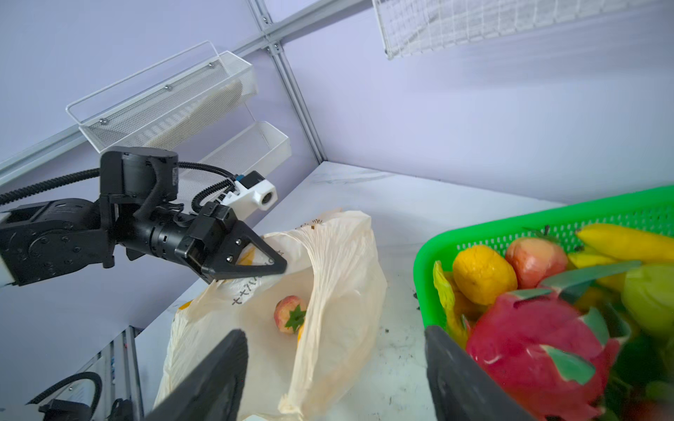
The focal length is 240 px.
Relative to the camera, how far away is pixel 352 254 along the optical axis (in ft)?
0.931

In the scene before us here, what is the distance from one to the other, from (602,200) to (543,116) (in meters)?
0.151

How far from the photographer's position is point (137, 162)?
253 millimetres

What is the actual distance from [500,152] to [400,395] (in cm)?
42.5

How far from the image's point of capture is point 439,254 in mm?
337

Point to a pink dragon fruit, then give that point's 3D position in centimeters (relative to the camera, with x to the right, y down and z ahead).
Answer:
[528,339], at (16.6, 10.8, 19.9)

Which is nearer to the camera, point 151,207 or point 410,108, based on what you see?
point 151,207

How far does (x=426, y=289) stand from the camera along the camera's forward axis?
300mm

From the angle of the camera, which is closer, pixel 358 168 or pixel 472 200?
pixel 472 200

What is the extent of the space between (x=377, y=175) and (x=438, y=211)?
0.718ft

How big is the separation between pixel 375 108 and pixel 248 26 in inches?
15.93

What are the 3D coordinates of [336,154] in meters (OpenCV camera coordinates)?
(0.012, -0.161, 0.829)

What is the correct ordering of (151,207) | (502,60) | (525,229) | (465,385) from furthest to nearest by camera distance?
(502,60), (525,229), (151,207), (465,385)

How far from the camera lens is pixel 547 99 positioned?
35.8 centimetres

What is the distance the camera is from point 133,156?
0.826 feet

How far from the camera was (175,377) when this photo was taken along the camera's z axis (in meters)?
0.236

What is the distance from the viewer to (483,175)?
0.501 meters

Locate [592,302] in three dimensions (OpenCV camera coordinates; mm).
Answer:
(265, 95, 240)
